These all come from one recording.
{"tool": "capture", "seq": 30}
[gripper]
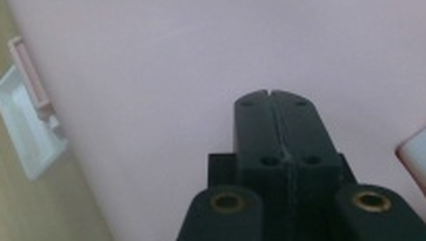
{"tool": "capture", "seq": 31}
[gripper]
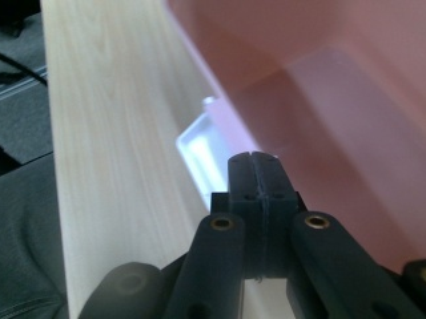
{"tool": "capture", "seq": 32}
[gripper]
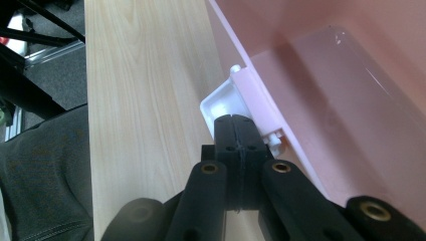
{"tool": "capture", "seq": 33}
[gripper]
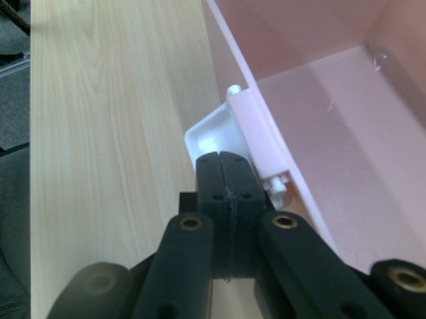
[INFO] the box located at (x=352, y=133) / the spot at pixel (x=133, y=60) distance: 20.5 centimetres
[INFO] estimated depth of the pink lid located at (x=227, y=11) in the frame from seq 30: 14.1 centimetres
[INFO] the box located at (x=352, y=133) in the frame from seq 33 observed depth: 22.3 centimetres
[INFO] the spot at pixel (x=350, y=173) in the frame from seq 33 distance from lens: 21.2 centimetres
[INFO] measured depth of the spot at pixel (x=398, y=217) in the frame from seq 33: 19.8 centimetres
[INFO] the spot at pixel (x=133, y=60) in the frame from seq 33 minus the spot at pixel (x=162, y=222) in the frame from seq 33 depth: 6.4 centimetres
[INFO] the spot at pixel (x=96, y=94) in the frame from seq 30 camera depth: 12.4 centimetres
